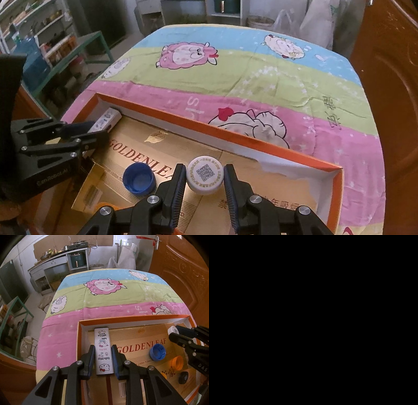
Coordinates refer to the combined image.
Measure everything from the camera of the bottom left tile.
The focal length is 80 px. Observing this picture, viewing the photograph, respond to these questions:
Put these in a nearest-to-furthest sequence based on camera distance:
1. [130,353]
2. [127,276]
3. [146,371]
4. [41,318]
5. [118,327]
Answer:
[146,371]
[130,353]
[118,327]
[127,276]
[41,318]

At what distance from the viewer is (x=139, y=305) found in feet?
0.606

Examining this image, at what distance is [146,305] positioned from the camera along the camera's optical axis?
186 mm

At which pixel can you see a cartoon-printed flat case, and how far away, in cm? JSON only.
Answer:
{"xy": [103, 351], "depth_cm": 11.5}

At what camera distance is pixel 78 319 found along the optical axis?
0.541 feet

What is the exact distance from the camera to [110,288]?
0.225 m

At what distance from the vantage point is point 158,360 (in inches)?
4.06

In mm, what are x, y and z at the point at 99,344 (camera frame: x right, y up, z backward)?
(-6, -28, -122)

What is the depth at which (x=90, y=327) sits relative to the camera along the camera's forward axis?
13.8cm

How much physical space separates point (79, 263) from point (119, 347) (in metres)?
1.531

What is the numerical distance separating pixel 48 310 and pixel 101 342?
184 mm

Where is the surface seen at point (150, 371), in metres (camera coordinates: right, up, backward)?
(0.046, -0.044, -0.060)

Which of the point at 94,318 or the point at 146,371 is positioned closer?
the point at 146,371

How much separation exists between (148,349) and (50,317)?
0.758 feet

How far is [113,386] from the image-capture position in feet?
0.311

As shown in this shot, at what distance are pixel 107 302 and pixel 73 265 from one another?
4.779ft

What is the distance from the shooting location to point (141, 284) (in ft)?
0.805

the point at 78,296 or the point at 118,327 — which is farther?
the point at 78,296
